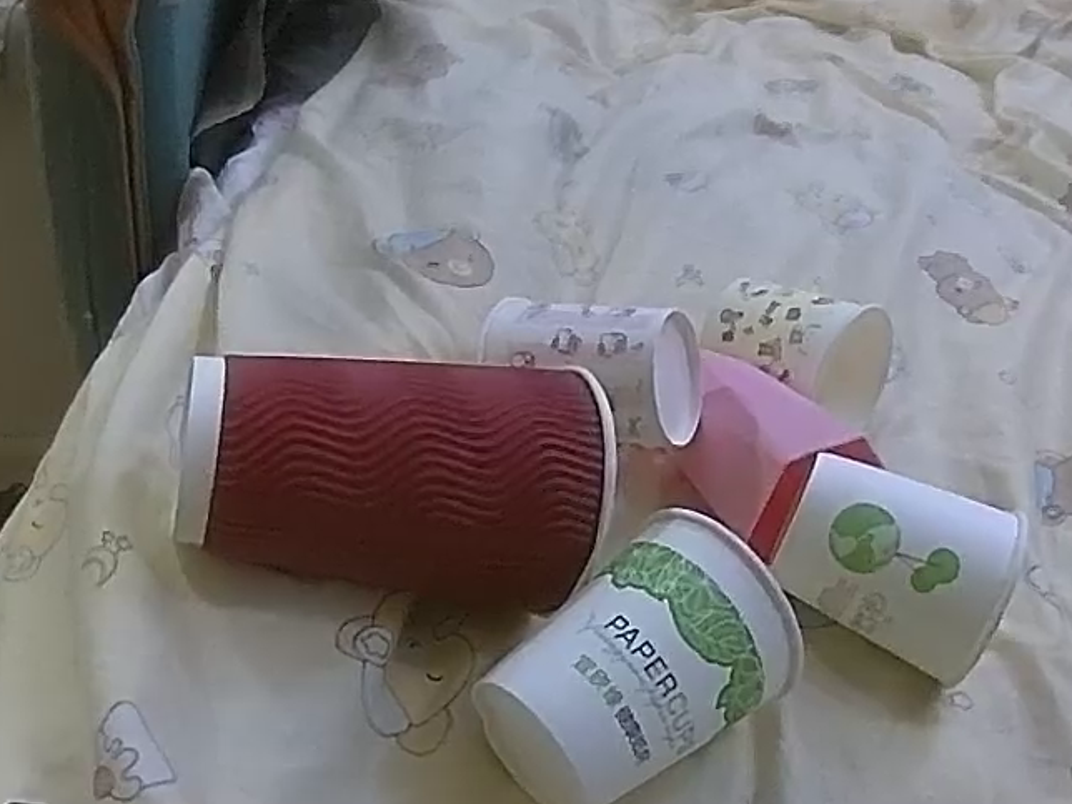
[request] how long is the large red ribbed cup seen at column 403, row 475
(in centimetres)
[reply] My estimate is 13.2 cm.
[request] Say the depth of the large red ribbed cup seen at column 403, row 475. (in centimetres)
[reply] That's 30.5 cm.
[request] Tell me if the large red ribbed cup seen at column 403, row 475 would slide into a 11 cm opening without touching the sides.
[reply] Yes
